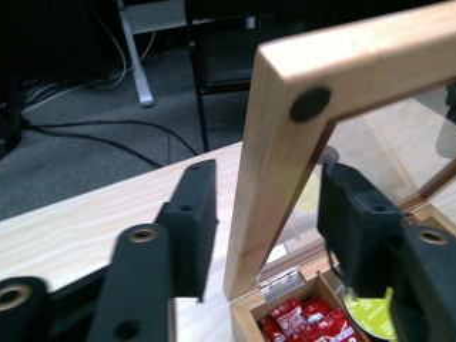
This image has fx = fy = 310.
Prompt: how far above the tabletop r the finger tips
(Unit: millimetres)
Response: 239 millimetres.

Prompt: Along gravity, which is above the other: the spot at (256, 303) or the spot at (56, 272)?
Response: The spot at (256, 303).

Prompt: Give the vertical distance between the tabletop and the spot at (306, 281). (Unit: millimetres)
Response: 73 millimetres.

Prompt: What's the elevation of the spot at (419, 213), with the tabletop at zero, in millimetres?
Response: 75 millimetres.

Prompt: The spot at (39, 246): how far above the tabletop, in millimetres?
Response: 0 millimetres.

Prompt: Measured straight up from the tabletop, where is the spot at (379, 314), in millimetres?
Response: 75 millimetres.

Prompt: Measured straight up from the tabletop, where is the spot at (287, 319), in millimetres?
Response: 55 millimetres.

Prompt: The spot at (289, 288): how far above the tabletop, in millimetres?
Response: 71 millimetres.

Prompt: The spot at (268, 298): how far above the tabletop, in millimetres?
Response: 72 millimetres.

